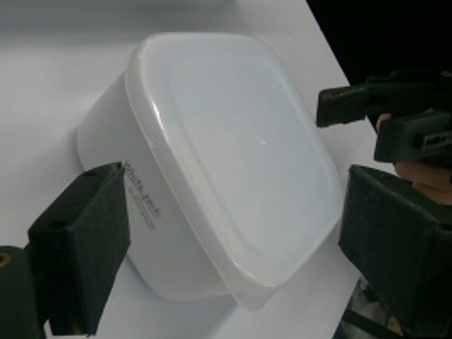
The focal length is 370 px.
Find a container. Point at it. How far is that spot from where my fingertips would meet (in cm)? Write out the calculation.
Where the fingertips would meet: at (227, 184), depth ≈ 10.8 cm
Container: at (200, 119), depth ≈ 14.6 cm
Forward = object depth - fingertip depth = 14.6 - 10.8 = 3.8 cm
Right of the fingertips ≈ -0.9 cm
Down from the fingertips ≈ -2.7 cm
Straight-line distance = √(forward² + right² + down²) = √(3.8² + (-0.9)² + (-2.7)²) = 4.7 cm
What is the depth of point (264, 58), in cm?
20.3
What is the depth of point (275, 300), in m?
0.243
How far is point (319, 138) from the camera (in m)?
0.223
